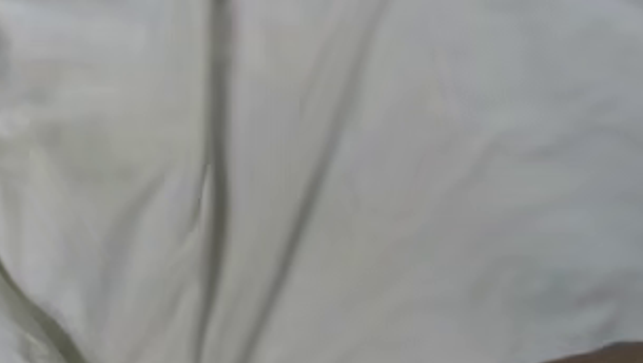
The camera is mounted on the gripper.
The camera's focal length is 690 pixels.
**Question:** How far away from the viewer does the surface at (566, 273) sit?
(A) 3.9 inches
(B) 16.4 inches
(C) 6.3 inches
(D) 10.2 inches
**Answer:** B

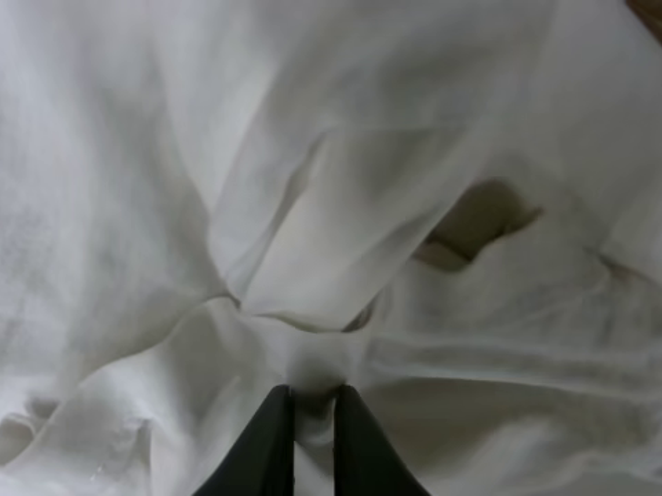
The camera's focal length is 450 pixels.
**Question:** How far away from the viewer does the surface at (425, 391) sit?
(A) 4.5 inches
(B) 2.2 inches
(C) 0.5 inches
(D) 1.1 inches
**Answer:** A

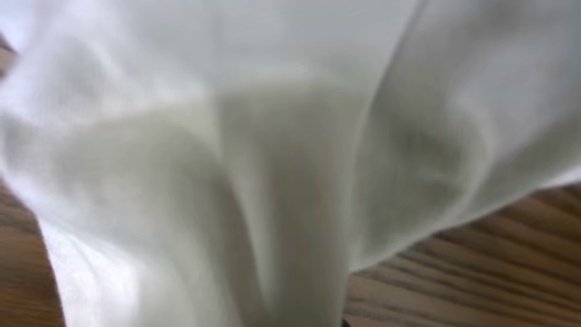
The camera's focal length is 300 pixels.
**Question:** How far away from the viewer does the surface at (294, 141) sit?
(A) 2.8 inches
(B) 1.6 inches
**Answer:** A

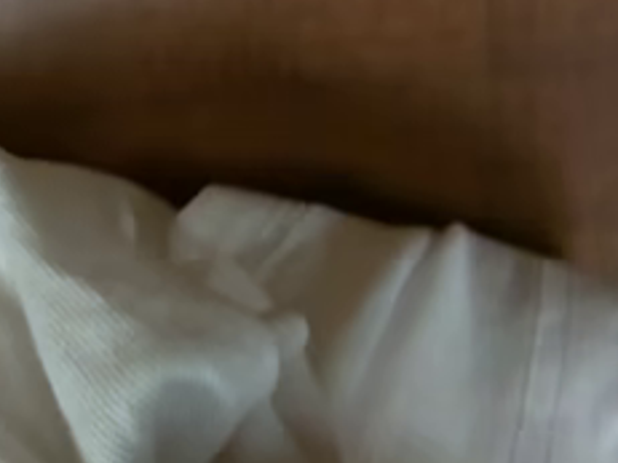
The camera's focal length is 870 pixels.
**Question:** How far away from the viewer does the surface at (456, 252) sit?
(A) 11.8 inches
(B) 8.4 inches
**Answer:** B

